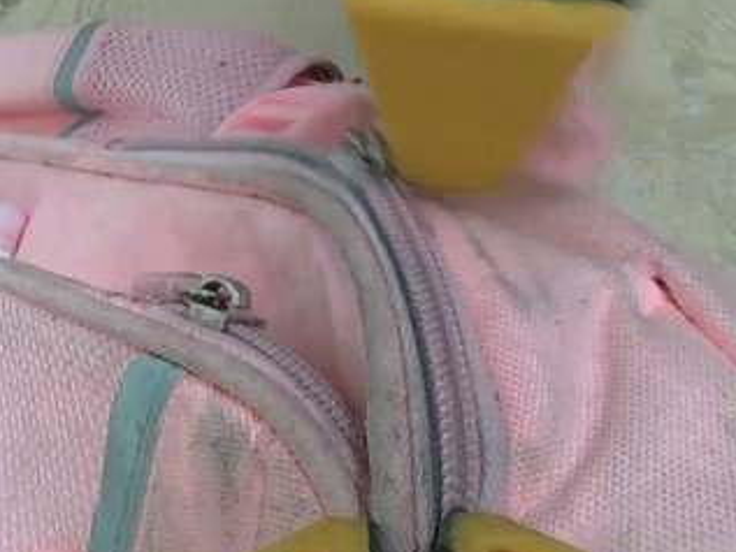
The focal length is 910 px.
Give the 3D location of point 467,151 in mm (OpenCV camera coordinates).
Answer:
(14, -18, 128)

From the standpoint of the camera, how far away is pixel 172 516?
0.119 metres

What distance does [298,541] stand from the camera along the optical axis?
0.281ft

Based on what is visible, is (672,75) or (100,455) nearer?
(100,455)

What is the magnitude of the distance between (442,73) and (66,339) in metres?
0.068

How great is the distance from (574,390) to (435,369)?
0.022m

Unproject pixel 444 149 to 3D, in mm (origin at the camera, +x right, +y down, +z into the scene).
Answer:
(11, -18, 129)

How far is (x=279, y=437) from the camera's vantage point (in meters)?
0.114

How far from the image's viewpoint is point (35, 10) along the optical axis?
0.431 metres

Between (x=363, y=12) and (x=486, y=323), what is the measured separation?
4.5 centimetres

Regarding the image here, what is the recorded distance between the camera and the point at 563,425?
0.118m

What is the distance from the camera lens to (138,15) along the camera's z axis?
15.83 inches

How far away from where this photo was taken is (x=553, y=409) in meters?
0.119

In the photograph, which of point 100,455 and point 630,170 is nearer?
point 100,455

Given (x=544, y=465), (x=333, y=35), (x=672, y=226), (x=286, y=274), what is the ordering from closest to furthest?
1. (x=544, y=465)
2. (x=286, y=274)
3. (x=672, y=226)
4. (x=333, y=35)

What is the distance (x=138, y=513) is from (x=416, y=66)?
0.226 ft

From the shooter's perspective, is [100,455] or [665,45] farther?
[665,45]

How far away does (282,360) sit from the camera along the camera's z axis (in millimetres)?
122

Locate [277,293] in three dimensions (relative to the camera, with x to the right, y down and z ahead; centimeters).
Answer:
(-1.4, 0.2, 13.7)

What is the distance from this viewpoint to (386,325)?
114mm

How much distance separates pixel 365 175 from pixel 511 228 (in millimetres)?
24

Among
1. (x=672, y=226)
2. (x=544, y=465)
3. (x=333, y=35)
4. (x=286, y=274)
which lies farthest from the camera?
(x=333, y=35)
